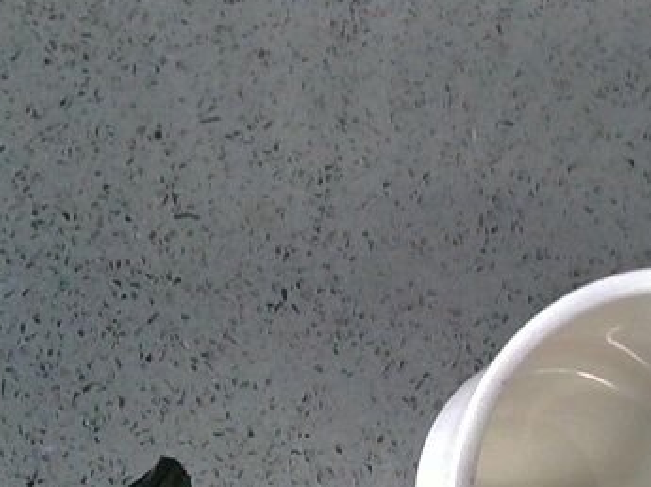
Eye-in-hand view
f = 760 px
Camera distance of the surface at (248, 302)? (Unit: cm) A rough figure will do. Roughly 22 centimeters
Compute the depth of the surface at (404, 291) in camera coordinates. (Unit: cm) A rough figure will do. Roughly 22 centimeters
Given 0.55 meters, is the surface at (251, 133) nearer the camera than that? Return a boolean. True
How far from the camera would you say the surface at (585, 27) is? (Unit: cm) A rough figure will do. Roughly 25 centimeters
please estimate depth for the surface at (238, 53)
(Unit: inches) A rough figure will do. Roughly 10 inches
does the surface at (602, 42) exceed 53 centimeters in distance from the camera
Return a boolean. False
